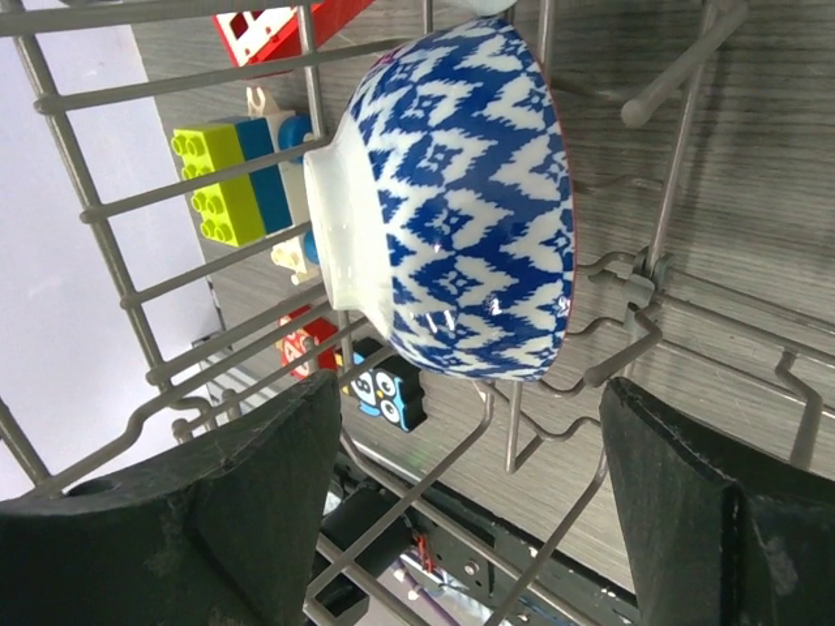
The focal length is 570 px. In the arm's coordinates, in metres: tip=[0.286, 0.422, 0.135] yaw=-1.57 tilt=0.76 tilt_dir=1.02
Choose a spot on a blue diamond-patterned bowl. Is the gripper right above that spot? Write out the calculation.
Blue diamond-patterned bowl: pixel (457, 196)
Where the gripper would land: (500, 366)
Offset right in the picture ~ -0.006 m
Offset up in the picture ~ 0.049 m
Picture right, in the arm's axes = (cos(yaw), sin(yaw)) = (cos(-1.57), sin(-1.57)) = (0.001, -1.000)
Picture up, in the arm's axes = (-sin(yaw), cos(yaw)) = (1.000, 0.001)
Move = offset right * picture right + offset up * picture up = -0.006 * (0.001, -1.000) + 0.049 * (1.000, 0.001) = (0.049, 0.006) m
Target = tip + move = (0.286, 0.422) + (0.049, 0.006) = (0.335, 0.428) m
Distance to move = sqrt(0.049**2 + 0.006**2) = 0.049 m
Lined up (within 0.02 m)? 0.049 >= 0.02, so no
